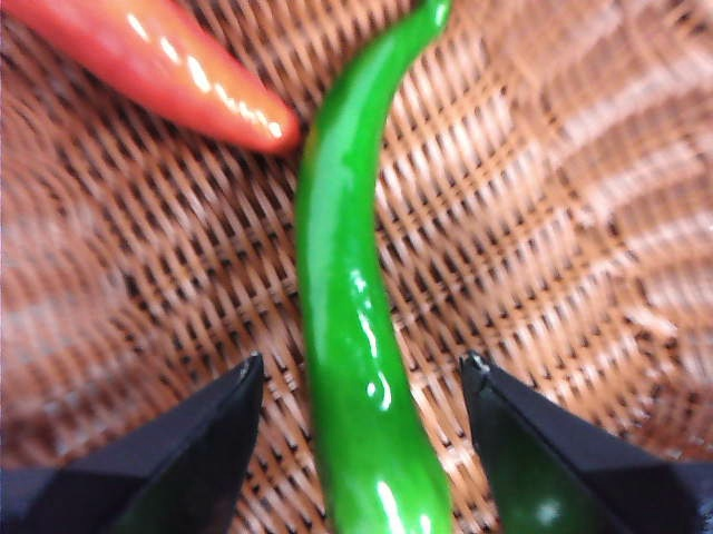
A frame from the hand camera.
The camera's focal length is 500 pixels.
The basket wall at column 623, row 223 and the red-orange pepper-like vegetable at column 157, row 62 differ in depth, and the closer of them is the red-orange pepper-like vegetable.
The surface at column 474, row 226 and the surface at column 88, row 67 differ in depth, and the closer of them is the surface at column 88, row 67.
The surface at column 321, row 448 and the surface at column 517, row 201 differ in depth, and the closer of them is the surface at column 321, row 448.
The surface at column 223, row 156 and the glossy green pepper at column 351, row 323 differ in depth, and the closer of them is the glossy green pepper at column 351, row 323.
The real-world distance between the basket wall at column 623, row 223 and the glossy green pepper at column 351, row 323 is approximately nine centimetres.
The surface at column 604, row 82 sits fourteen centimetres from the camera.
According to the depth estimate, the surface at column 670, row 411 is fifteen centimetres from the camera.
